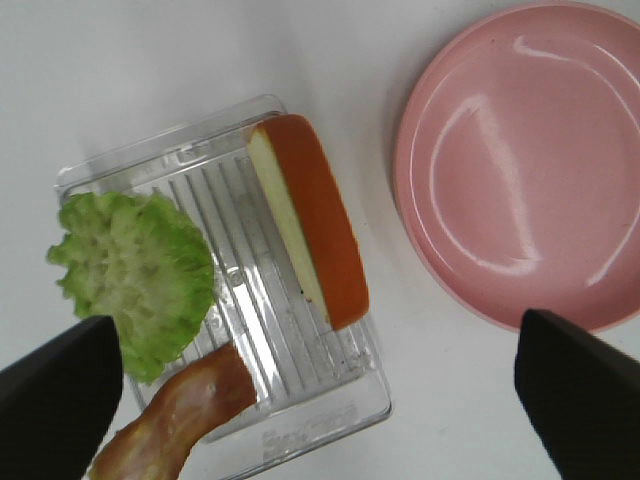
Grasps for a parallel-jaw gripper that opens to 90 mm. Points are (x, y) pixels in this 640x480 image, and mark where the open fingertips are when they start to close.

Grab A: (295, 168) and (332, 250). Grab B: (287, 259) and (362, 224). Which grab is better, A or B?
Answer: B

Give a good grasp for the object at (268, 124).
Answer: [[272, 238], [364, 205]]

